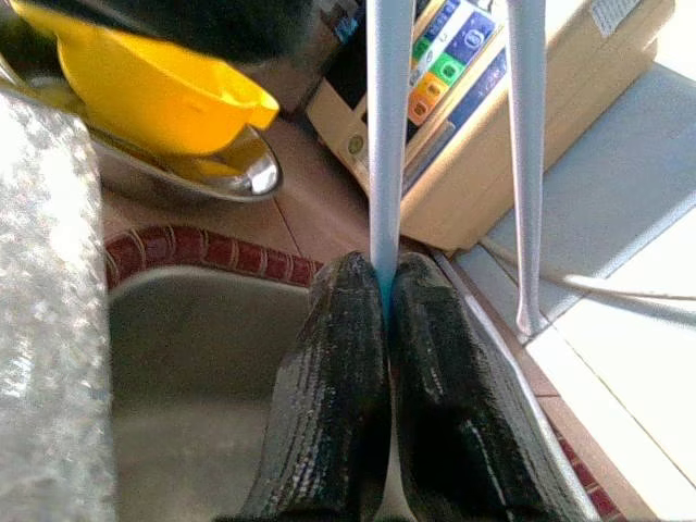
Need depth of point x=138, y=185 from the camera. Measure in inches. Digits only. 7.9
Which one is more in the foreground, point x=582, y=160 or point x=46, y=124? point x=46, y=124
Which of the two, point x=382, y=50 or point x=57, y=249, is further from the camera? point x=57, y=249
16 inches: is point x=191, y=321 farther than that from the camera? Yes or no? No.
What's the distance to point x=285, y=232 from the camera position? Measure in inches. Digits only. 11.7
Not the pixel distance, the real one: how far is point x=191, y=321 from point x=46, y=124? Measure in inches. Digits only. 5.0
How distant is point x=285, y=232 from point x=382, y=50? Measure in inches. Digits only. 9.2
